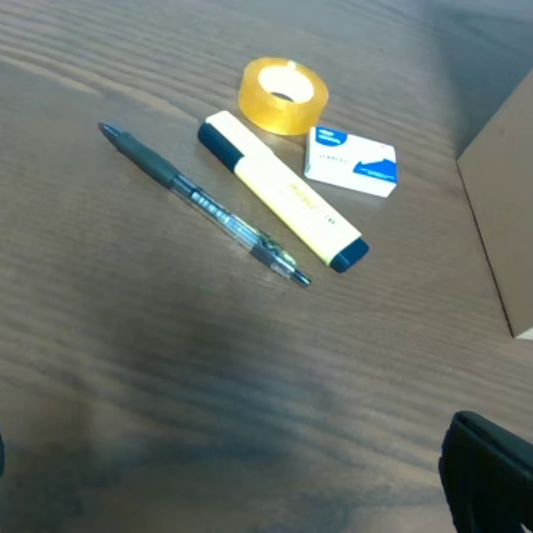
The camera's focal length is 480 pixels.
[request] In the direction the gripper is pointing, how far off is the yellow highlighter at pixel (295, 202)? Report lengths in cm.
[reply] Projected onto the approach axis, the distance from the fingertips to the yellow highlighter at pixel (295, 202) comes to 17.4 centimeters.
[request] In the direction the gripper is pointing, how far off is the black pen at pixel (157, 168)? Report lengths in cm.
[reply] Projected onto the approach axis, the distance from the fingertips to the black pen at pixel (157, 168) comes to 18.1 centimeters.
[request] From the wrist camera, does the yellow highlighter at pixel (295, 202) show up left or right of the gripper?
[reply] Relative to my fingers, the yellow highlighter at pixel (295, 202) is on my right.
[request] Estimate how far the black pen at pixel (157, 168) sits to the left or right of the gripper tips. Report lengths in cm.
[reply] Relative to the jaws, the side-to-side position of the black pen at pixel (157, 168) is 3.2 centimeters left.
